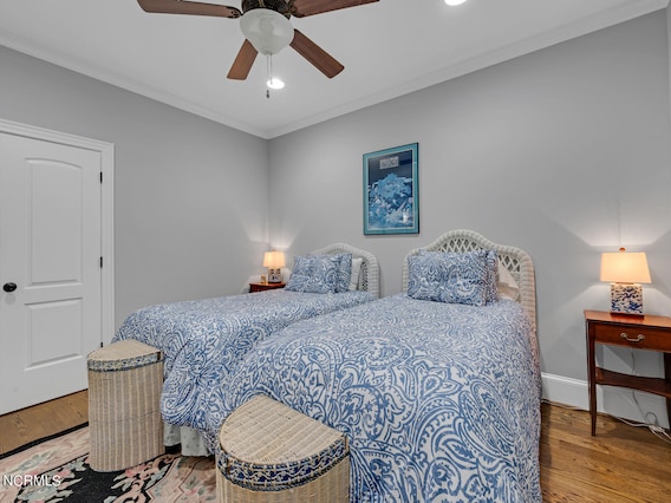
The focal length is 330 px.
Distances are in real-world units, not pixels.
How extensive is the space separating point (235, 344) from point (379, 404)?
1.09 metres

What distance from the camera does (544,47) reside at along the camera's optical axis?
266 centimetres

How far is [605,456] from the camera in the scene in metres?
1.93

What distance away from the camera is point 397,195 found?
11.3ft

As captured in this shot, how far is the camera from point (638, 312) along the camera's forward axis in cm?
222

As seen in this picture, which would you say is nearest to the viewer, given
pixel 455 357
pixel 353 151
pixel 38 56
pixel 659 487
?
pixel 455 357

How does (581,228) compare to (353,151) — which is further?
(353,151)

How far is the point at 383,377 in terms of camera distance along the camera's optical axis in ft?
3.95

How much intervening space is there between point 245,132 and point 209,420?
3675 mm

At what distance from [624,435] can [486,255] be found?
1.41 meters

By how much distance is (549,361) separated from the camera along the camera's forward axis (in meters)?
2.65

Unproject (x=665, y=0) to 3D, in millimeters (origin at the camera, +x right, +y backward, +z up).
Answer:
(2173, -2205, 1653)

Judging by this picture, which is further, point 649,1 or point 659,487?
point 649,1

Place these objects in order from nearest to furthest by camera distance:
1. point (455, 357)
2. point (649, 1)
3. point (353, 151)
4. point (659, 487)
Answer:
1. point (455, 357)
2. point (659, 487)
3. point (649, 1)
4. point (353, 151)

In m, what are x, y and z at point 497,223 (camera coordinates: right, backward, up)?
(1.40, -2.88, 0.24)

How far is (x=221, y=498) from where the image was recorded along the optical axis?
3.62 feet

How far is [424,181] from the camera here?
3.30 m

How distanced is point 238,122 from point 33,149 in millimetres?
2118

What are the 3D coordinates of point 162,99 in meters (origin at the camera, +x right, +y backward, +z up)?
(-1.81, -3.49, 1.59)

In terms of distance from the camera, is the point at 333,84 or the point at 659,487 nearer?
the point at 659,487

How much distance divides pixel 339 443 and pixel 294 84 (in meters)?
3.21

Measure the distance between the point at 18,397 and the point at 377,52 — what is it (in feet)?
13.1

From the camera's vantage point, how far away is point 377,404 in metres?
1.15
